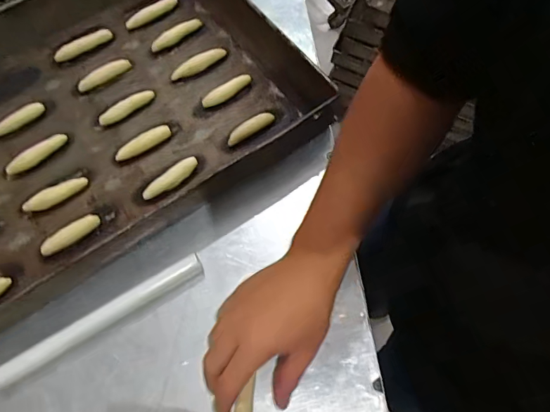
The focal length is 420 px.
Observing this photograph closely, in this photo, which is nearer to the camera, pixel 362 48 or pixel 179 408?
pixel 179 408

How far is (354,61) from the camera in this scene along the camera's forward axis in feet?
3.882

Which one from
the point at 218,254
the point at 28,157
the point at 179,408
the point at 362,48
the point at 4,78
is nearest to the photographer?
the point at 179,408

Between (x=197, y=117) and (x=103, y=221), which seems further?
(x=197, y=117)

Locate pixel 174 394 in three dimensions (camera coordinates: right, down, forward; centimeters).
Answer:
(-9.3, 17.4, 38.3)

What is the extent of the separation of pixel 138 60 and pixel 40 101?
0.133 m

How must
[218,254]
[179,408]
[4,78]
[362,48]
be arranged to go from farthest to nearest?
[362,48] → [4,78] → [218,254] → [179,408]

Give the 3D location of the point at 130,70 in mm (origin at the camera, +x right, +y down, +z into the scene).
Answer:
(-190, -178, 547)

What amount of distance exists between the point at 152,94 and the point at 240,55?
4.98 inches

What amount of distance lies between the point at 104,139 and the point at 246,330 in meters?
0.309

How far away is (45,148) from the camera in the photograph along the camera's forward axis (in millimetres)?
489

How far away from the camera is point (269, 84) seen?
1.741ft

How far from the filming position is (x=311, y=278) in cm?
32.9

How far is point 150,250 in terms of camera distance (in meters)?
0.447

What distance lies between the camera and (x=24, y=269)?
1.426ft

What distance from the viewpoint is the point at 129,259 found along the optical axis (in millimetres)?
443

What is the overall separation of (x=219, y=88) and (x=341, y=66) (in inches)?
31.36

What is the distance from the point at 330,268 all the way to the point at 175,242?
19.6 centimetres

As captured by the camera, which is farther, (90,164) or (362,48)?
(362,48)

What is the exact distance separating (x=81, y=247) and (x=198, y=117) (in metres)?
0.201

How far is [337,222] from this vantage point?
0.337 meters

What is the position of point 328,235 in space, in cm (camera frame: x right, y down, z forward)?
(4.4, 2.4, 33.6)

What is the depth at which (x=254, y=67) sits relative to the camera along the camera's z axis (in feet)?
1.783
